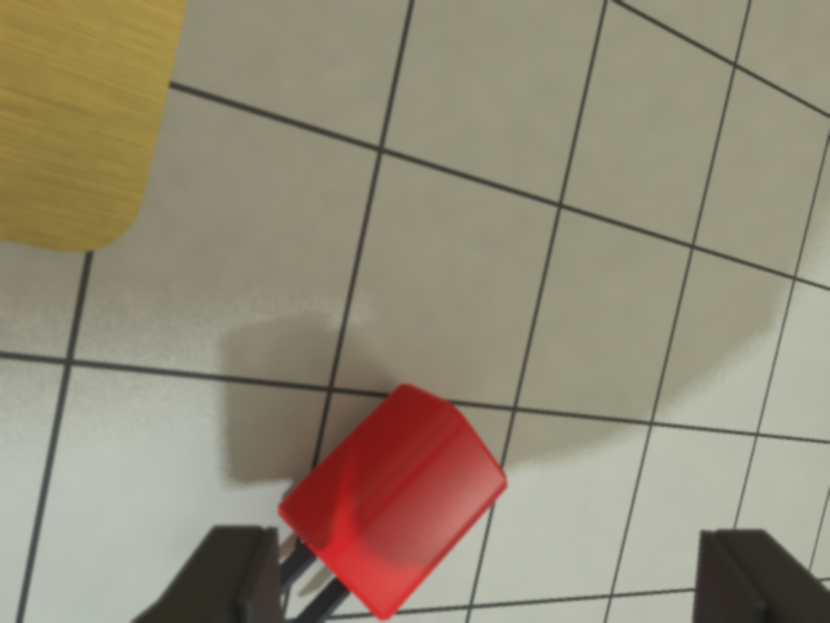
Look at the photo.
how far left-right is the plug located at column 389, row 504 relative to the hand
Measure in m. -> left: 0.017 m
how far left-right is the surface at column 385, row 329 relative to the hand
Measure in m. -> left: 0.019 m
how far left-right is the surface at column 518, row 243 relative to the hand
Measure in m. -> right: 0.014 m
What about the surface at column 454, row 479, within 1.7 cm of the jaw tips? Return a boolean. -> false
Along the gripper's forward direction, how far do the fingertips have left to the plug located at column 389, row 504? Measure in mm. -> approx. 33 mm
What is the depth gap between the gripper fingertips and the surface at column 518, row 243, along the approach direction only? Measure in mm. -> approx. 84 mm
